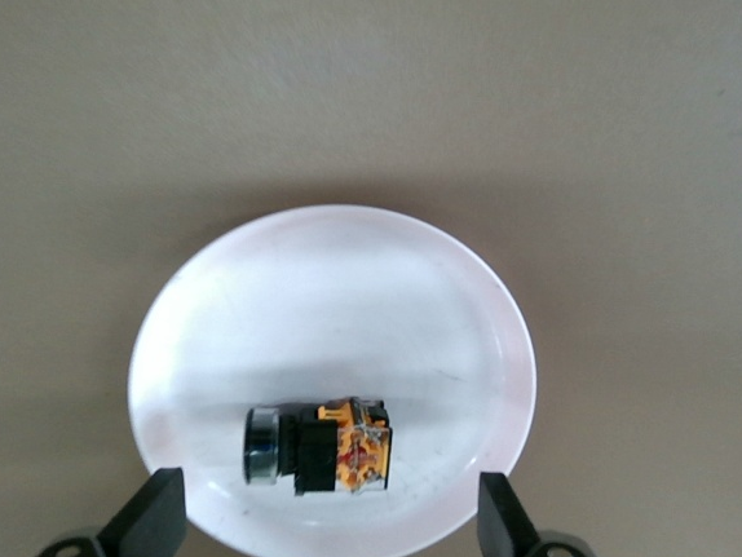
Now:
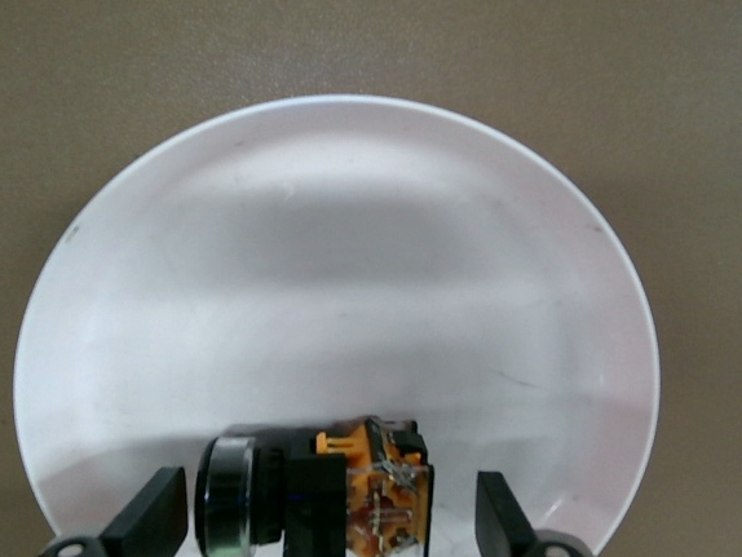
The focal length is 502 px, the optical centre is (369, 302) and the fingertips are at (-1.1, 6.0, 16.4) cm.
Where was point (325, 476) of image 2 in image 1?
[324, 434]
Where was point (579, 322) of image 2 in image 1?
[489, 341]
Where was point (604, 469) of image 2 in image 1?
[504, 436]
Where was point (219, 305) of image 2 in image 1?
[257, 322]
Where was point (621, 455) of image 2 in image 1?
[514, 427]
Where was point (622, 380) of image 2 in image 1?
[515, 381]
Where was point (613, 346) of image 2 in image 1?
[510, 359]
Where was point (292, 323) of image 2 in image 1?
[305, 335]
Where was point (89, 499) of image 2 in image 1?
[164, 441]
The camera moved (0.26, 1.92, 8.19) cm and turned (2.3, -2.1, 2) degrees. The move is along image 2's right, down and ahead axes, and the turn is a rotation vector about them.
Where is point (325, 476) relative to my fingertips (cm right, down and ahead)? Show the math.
Match in image 1: (324, 434)
Lens distortion: small
Corrected for the turn = (324, 434) rotated by (-2.3, 2.1, -2) degrees = (347, 457)
Shift in x = 347 - 325 = 22 px
Pixels from centre = 347 - 369 = -22 px
Depth = (focal length × move right - pixels from centre × move ahead) / shift = (502 × 0.26 - (-22) × 8.19) / 22 = (130.52 - (-180.18)) / 22 = 310.7 / 22 = 14.1 cm
Right of the camera = (x - centre x) × depth / focal length = (325 - 369) × 14.1 / 502 = -1.2 cm
Down from the camera = (y - centre y) × depth / focal length = (476 - 302) × 14.1 / 502 = 4.9 cm
From the fingertips = (right, down, depth) - fingertips = (-1.2, 4.9, 14.1) - (-1.1, 6.0, 16.4) = (-0.1, -1.1, -2.3) cm
Would the fingertips close on that exact spot? maybe
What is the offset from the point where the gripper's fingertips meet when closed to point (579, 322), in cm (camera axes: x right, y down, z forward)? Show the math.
Match in image 1: (489, 341)
Lens distortion: small
Corrected for the turn = (489, 341) rotated by (-2.3, 2.1, -2) degrees = (511, 357)
Shift in x = 511 - 579 = -68 px
Pixels from centre = 511 - 369 = 142 px
Depth = (focal length × move right - pixels from centre × move ahead) / shift = (502 × 0.26 - 142 × 8.19) / (-68) = (130.52 - 1162.98) / (-68) = -1032.46 / (-68) = 15.2 cm
Right of the camera = (x - centre x) × depth / focal length = (579 - 369) × 15.2 / 502 = 6.4 cm
Down from the camera = (y - centre y) × depth / focal length = (322 - 302) × 15.2 / 502 = 0.6 cm
From the fingertips = (right, down, depth) - fingertips = (6.4, 0.6, 15.2) - (-1.1, 6.0, 16.4) = (7.5, -5.4, -1.2) cm
Would the fingertips close on that exact spot? no
